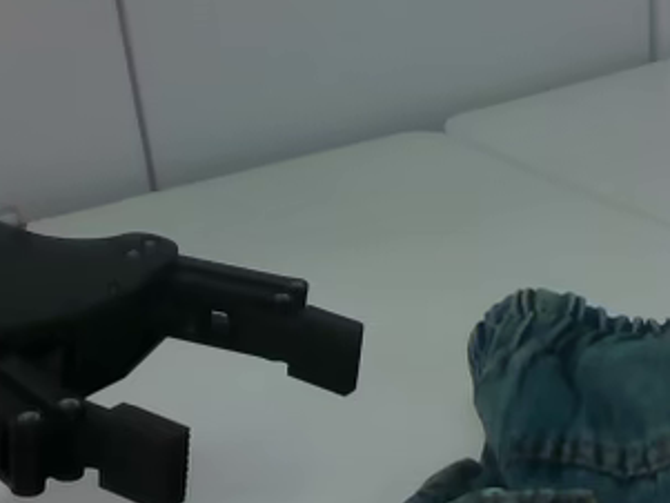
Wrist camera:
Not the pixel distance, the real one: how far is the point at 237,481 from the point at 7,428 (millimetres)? 205 millimetres.
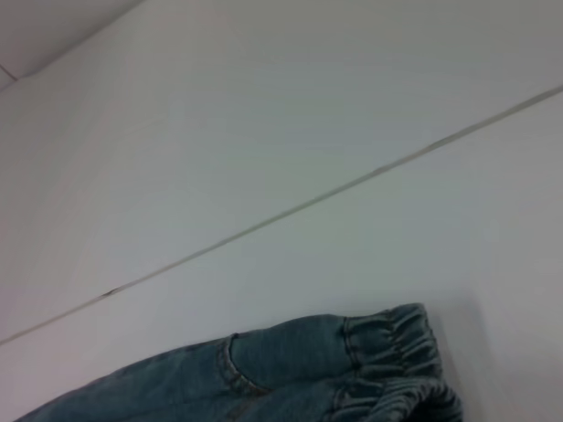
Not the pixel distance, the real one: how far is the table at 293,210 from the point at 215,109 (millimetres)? 200 millimetres.
